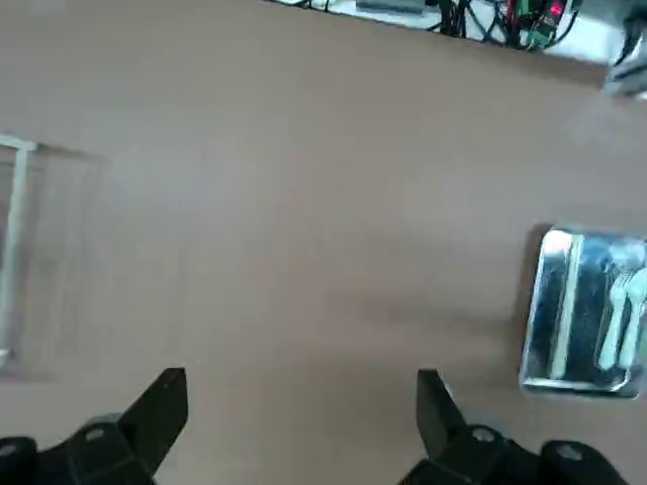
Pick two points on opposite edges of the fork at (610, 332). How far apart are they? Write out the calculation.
Real span ≈ 15.1 cm
Edges: (604, 369), (622, 273)
Span in pixels = sqrt((622 - 604)^2 + (369 - 273)^2) = 98 px
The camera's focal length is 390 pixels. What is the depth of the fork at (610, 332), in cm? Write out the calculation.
Distance = focal length * real span / span in pixels = 390 * 15.1 / 98 = 60.1 cm
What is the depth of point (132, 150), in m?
0.55
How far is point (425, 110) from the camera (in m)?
0.56
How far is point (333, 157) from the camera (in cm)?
56.5
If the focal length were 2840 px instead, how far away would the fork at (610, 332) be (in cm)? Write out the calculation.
Distance = focal length * real span / span in pixels = 2840 * 15.1 / 98 = 437.6 cm
